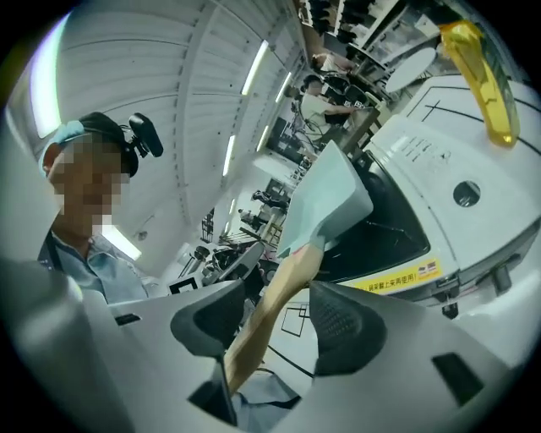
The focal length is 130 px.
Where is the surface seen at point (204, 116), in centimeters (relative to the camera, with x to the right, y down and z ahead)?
(-142.5, -213.4, 208.1)

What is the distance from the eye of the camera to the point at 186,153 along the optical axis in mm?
2023

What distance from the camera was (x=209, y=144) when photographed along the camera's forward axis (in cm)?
285.5

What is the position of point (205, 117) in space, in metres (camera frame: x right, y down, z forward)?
(-1.432, -2.135, 2.137)

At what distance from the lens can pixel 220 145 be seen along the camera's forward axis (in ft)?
11.097

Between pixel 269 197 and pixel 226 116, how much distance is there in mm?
3452

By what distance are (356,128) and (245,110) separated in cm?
346.4

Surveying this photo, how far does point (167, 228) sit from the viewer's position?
2879 mm

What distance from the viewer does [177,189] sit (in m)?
2.589

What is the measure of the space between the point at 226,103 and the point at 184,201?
2.705 m

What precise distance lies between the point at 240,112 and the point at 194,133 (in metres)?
1.705

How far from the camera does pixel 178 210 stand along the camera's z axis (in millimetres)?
3048

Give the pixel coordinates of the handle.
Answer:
(275, 304)

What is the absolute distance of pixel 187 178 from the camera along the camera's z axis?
246.0 centimetres

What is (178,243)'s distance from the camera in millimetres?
3416
